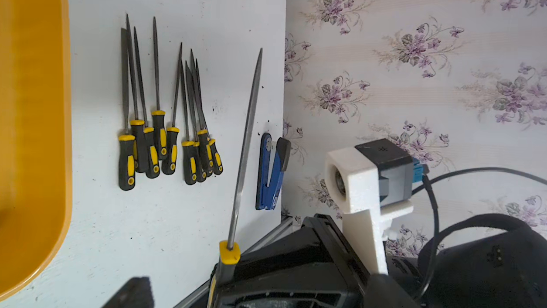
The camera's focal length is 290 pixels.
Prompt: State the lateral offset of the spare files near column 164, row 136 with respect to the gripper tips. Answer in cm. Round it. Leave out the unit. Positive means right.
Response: -13

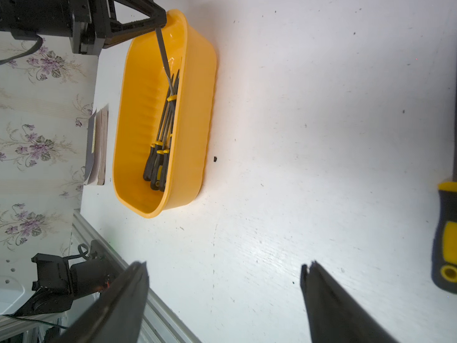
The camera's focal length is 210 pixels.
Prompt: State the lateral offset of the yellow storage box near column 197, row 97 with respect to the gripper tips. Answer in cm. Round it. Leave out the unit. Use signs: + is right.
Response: -3

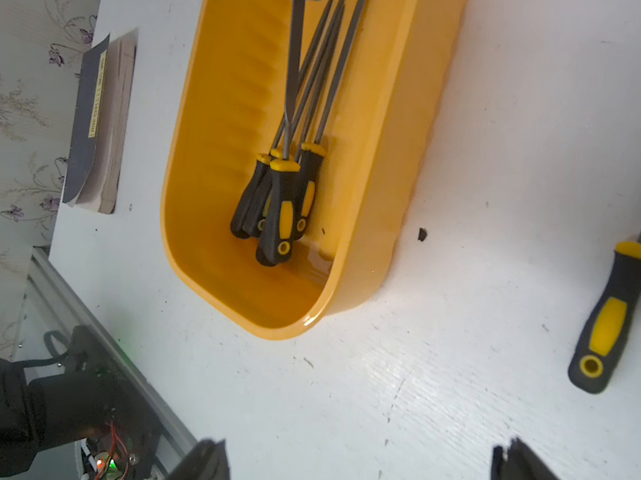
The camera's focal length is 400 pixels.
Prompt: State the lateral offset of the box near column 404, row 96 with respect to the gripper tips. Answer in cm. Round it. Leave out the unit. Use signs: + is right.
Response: 2

